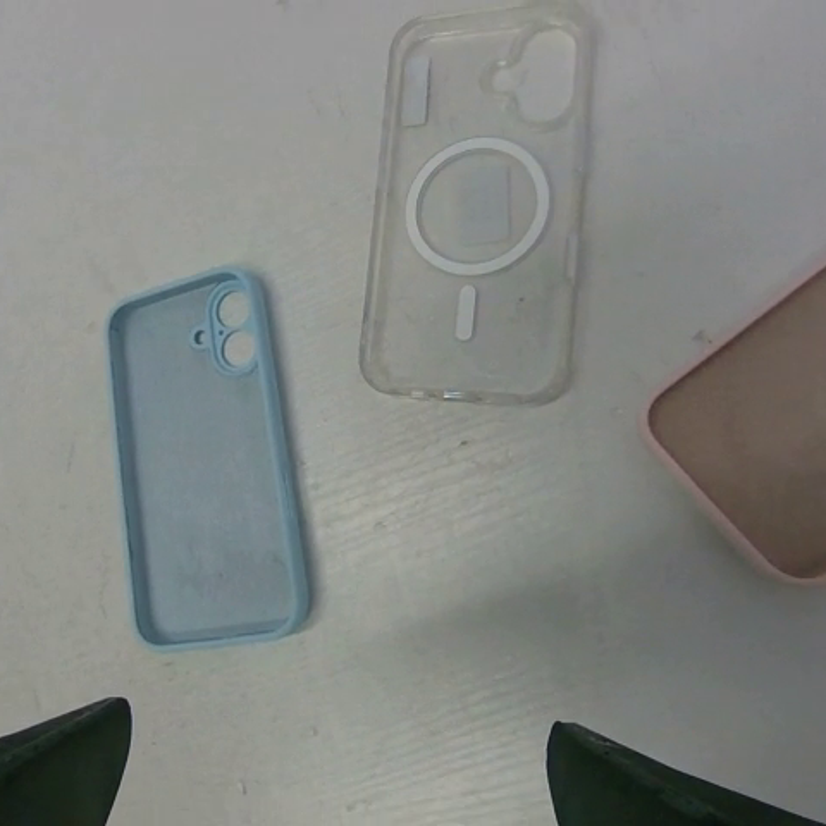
the light-blue phone case near (209,456) major axis length	14.4 centimetres.
the light-blue phone case near (209,456) or the pink case near (790,431) farther away	The light-blue phone case.
